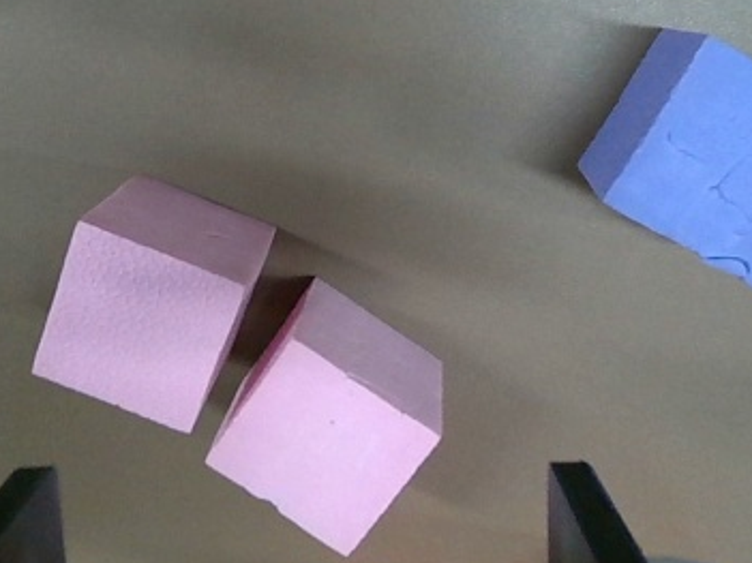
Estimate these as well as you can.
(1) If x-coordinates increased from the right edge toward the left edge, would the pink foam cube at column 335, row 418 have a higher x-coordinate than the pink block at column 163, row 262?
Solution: no
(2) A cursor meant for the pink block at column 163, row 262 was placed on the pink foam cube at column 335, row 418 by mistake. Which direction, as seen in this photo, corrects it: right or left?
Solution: left
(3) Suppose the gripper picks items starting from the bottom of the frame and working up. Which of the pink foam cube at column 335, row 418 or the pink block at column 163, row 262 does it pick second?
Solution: the pink block
